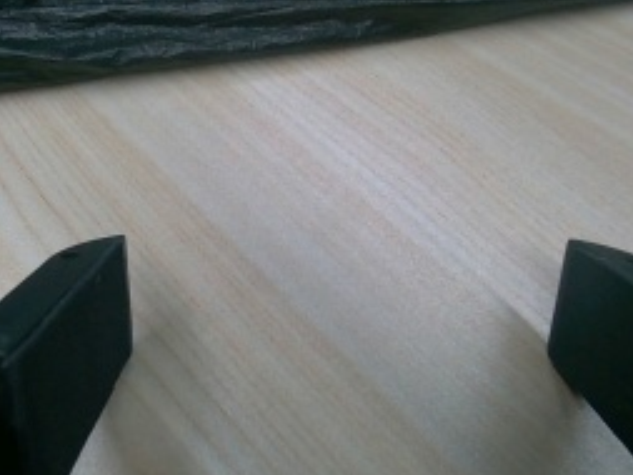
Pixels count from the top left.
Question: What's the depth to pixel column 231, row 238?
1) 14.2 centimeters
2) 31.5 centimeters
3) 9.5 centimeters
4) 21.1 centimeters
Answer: 1) 14.2 centimeters

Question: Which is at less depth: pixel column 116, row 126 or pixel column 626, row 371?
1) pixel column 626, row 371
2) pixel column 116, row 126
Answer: 1) pixel column 626, row 371

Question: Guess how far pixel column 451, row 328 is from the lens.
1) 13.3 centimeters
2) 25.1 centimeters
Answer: 1) 13.3 centimeters

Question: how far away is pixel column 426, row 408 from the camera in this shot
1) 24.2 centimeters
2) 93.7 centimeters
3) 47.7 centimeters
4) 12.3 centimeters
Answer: 4) 12.3 centimeters

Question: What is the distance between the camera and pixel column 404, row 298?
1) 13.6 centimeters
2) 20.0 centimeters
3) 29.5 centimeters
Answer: 1) 13.6 centimeters

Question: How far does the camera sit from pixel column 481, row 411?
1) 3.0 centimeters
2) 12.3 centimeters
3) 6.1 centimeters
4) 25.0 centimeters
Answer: 2) 12.3 centimeters

